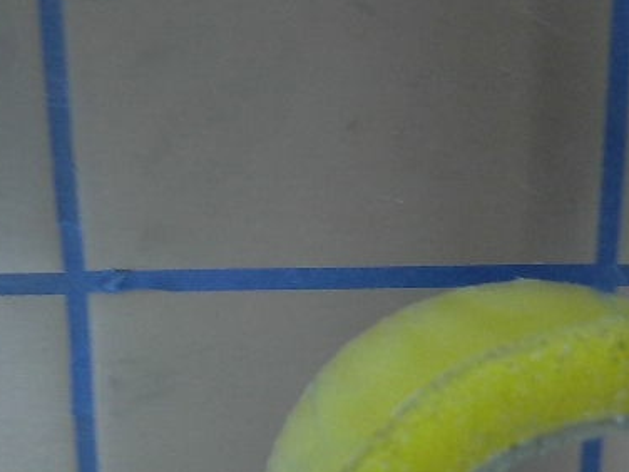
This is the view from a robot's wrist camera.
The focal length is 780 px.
Let me know the depth of the spot at pixel 362,354. Use cm. Leave out the unit.
15.2
what is distance of the spot at pixel 365,71 to the camera
Use cm. Leave out the unit.
33.6
farther from camera: the spot at pixel 579,315 or the spot at pixel 171,430?
spot at pixel 171,430
Range to the spot at pixel 509,32? Use cm. Leave out the unit.
33.9
what depth is the spot at pixel 504,56 at
Use cm. Leave out the unit.
34.1
The spot at pixel 40,220 — depth? Use cm. Leave out the unit.
33.2
